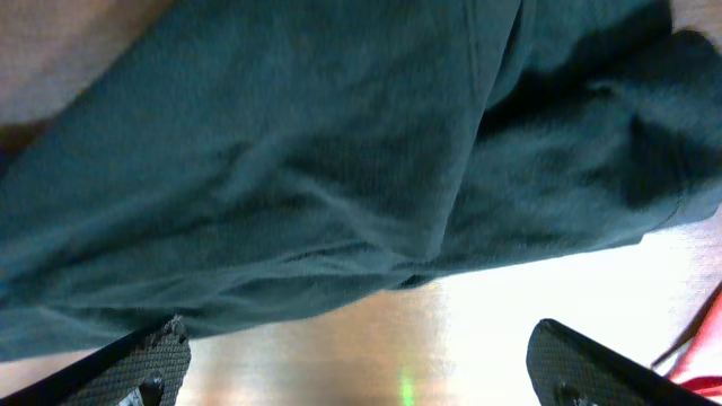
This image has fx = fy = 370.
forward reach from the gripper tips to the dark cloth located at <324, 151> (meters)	0.090
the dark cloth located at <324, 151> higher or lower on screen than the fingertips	higher
